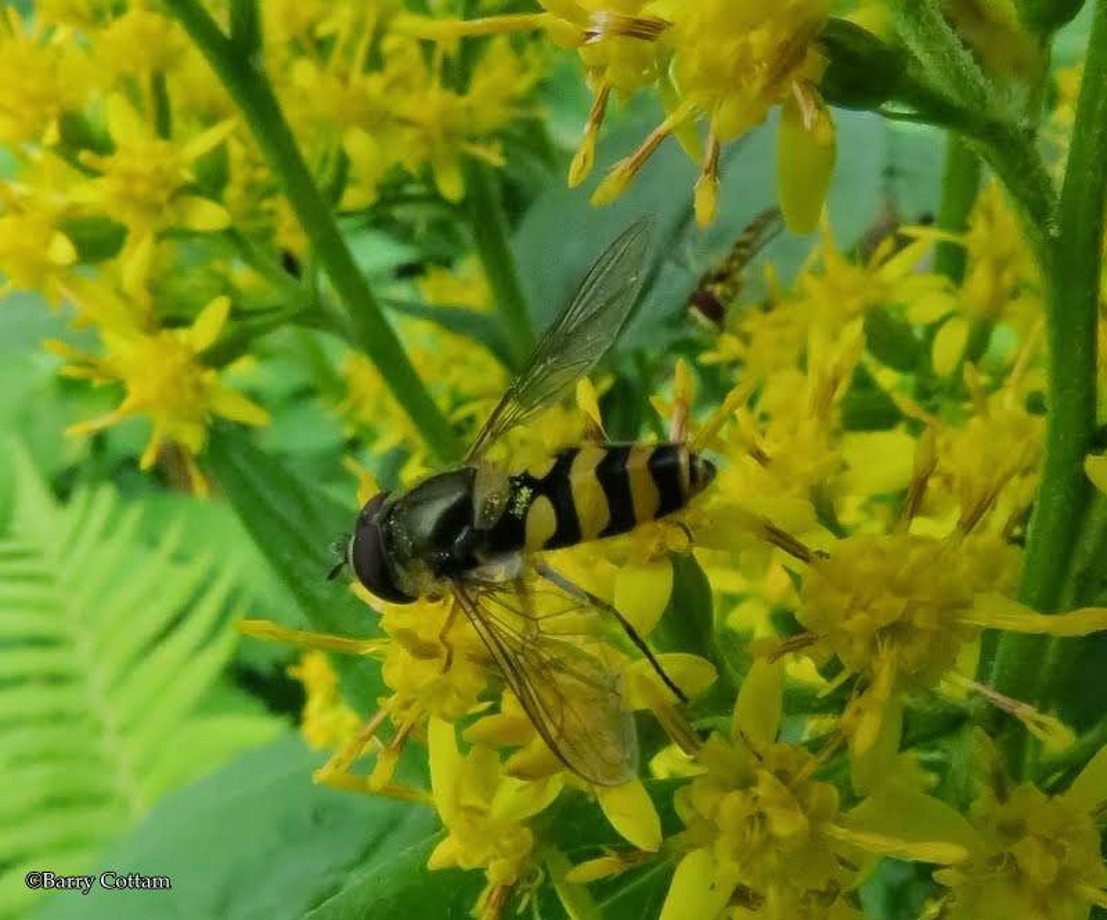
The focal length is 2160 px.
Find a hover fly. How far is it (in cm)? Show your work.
Position in the image: (532, 518)
Edges: (552, 750), (631, 227)
Size in the image = √((631 − 552)² + (750 − 227)²) = 529 px
True size ≈ 1.5 cm
Depth = focal length × true size / size in the image = 2160 × 1.5 / 529 = 6.1 cm
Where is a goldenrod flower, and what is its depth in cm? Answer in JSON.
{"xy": [158, 374], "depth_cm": 7.2}
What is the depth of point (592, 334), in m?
0.063
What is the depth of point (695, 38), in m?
0.049
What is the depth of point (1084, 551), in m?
0.053
